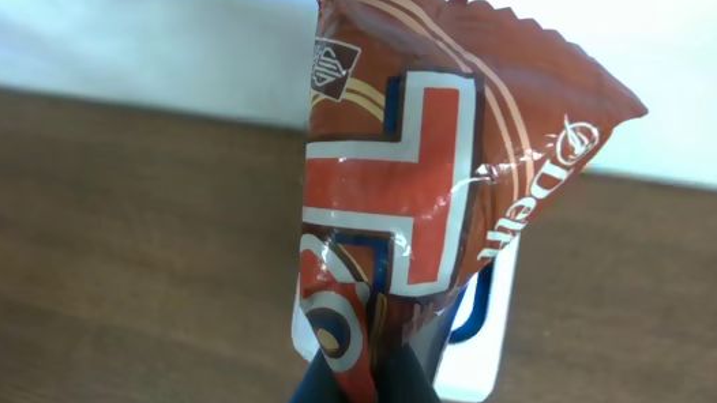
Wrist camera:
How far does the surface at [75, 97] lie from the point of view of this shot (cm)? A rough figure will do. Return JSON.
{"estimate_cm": 35}
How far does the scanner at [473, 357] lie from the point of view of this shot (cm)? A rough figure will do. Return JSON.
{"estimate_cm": 18}
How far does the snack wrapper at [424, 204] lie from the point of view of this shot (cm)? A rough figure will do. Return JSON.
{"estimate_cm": 7}
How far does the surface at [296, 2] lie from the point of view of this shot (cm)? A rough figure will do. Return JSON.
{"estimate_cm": 20}
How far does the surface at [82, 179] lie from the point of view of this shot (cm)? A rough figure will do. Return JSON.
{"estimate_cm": 32}
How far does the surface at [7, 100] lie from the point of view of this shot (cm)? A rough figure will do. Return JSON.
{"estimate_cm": 36}
